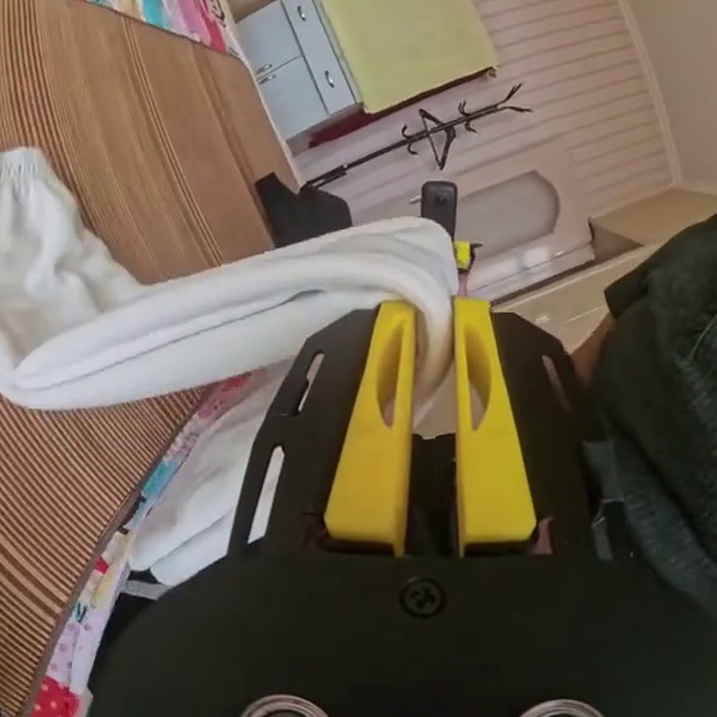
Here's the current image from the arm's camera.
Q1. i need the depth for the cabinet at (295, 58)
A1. Around 190.4 cm.

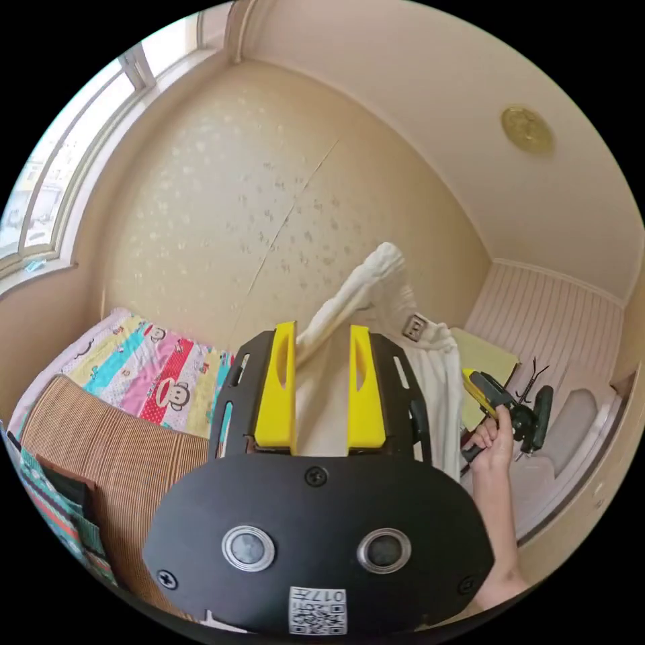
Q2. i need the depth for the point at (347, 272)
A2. Around 167.0 cm.

